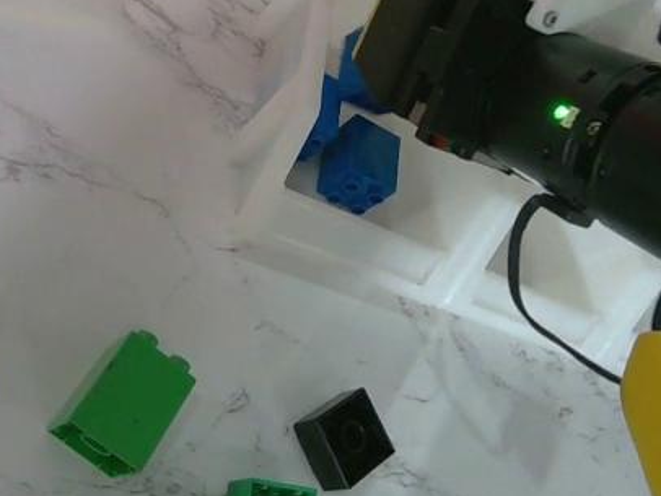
Q: When the green brick @ (121,410) is pulled away from the marble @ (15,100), which side of the green brick @ (121,410) goes last, left or right?
A: left
Q: Would moving the gripper rightward in the image take it from the marble toward the green brick @ (121,410)?
A: yes
